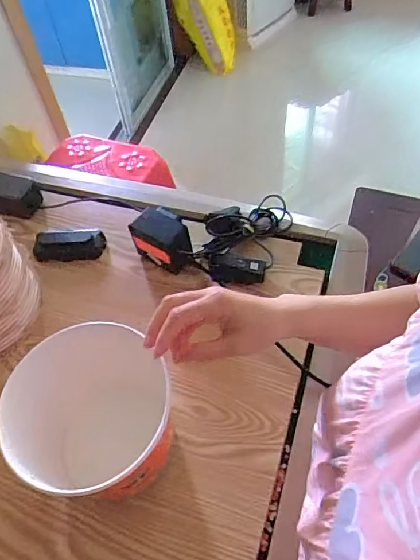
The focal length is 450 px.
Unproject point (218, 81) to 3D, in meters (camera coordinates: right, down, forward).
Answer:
(0.047, -1.122, 2.540)

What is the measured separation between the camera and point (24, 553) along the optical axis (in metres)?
0.466

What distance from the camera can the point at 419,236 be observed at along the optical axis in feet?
3.585

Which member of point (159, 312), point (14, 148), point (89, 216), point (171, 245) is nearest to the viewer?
point (159, 312)

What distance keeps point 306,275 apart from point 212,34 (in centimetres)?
190.5

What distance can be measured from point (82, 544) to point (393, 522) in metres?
0.333

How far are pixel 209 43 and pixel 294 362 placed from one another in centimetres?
201.3

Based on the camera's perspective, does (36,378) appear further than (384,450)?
Yes

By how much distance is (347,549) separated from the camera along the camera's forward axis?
0.303 meters

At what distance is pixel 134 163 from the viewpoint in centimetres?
110.2

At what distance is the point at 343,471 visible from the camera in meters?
0.351

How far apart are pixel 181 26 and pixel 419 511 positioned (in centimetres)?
227.3

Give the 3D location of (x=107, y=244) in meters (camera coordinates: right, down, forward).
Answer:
(-0.161, -0.056, 0.708)

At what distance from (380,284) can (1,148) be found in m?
1.030

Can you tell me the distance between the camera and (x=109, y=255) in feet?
2.297

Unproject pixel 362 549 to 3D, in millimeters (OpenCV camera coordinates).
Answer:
(99, 174, 290)

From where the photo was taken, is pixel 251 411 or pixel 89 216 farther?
pixel 89 216

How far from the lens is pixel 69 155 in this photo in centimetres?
113.9

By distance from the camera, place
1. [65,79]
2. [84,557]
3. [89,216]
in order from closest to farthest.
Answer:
[84,557], [89,216], [65,79]

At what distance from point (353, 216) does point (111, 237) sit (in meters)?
0.692

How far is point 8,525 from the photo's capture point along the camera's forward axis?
18.94 inches

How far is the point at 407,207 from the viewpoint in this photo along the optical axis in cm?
114.7
